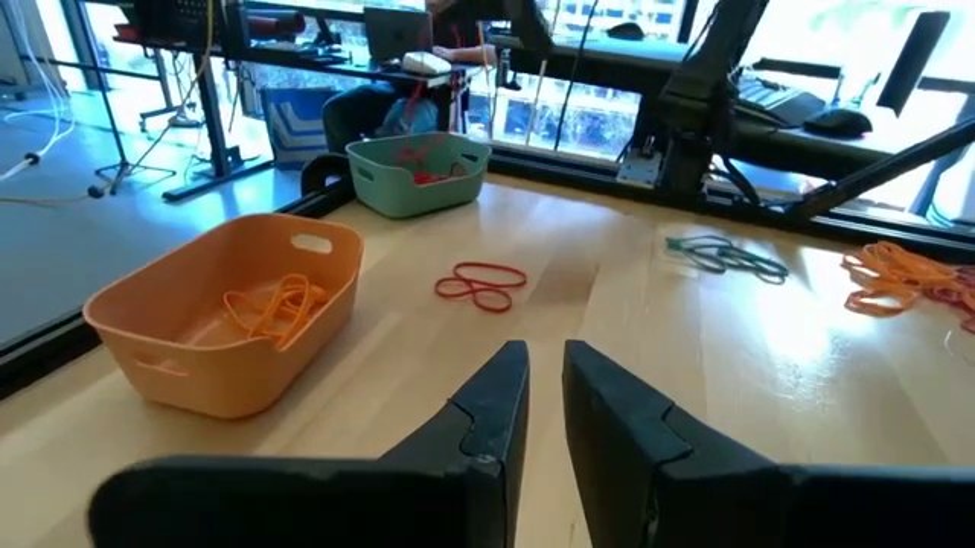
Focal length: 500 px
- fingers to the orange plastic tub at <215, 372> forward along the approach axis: 11.5 cm
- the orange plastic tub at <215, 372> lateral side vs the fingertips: Left
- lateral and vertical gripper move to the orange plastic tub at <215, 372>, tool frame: 14.7 cm to the left / 7.1 cm down
